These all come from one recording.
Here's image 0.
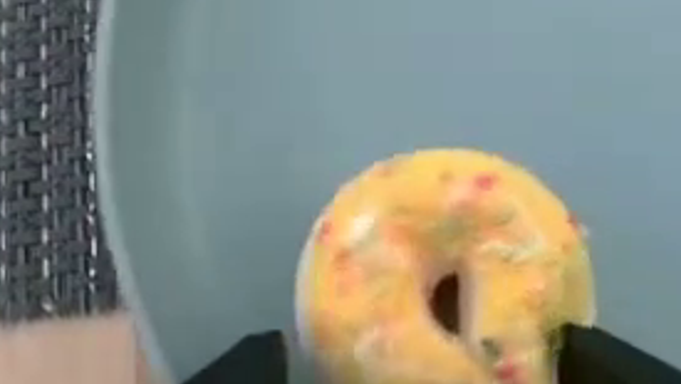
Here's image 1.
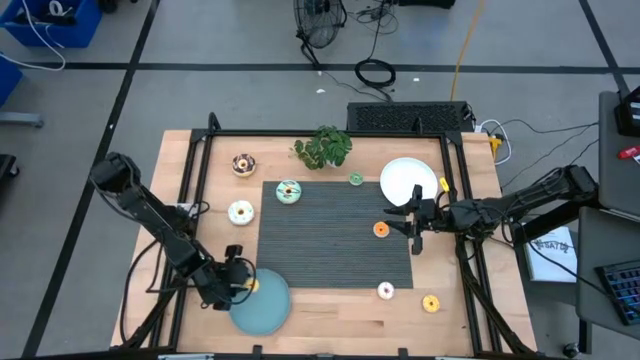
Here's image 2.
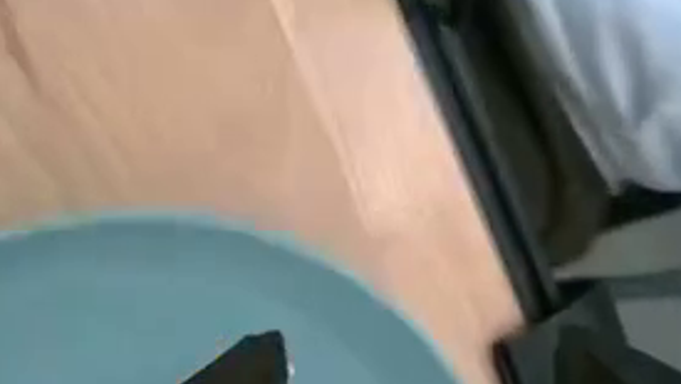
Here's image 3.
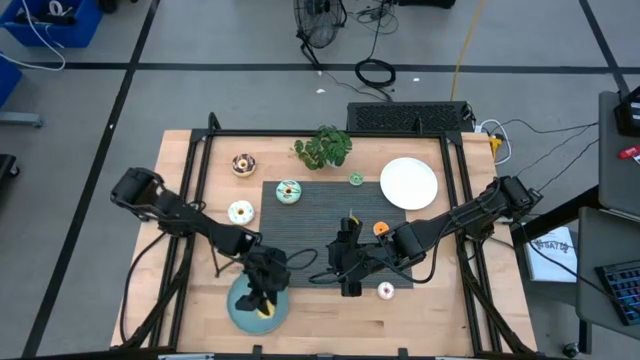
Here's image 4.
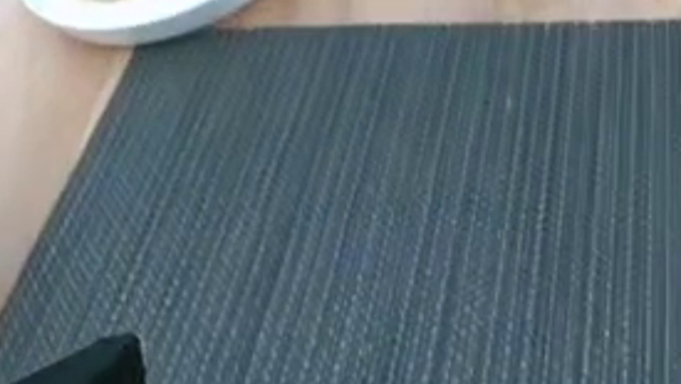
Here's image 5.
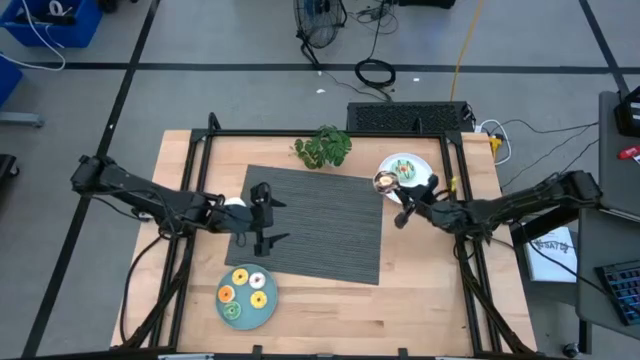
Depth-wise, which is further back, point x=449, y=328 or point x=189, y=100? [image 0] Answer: Point x=189, y=100.
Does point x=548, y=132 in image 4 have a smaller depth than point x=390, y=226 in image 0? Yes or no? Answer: No.
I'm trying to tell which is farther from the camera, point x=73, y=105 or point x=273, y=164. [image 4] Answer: Point x=73, y=105.
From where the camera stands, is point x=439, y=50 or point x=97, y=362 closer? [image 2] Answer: Point x=97, y=362.
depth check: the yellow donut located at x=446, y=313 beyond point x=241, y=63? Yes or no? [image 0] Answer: No.
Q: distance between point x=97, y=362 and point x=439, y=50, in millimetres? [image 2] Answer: 141 mm.
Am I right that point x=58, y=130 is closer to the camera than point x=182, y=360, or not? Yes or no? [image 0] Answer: No.
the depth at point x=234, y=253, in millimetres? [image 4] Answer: 366 mm.
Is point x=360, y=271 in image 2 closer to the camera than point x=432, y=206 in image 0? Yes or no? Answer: No.
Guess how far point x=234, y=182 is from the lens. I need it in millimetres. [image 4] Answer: 394 mm.
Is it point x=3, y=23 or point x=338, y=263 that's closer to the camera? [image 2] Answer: Point x=3, y=23.
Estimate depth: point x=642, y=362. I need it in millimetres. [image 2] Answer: 90 mm.
